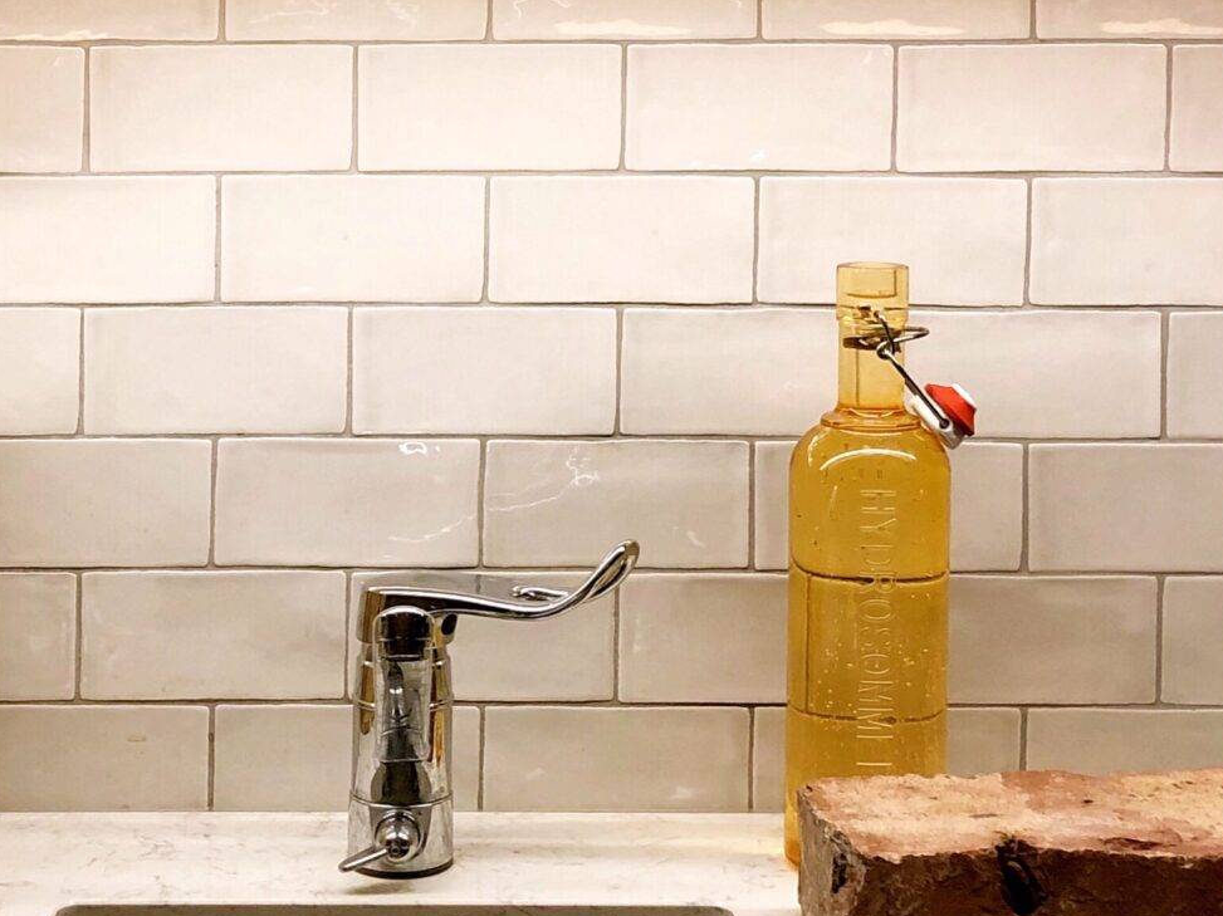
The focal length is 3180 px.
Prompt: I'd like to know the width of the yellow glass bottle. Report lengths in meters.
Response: 0.08

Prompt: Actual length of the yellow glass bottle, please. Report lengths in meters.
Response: 0.30

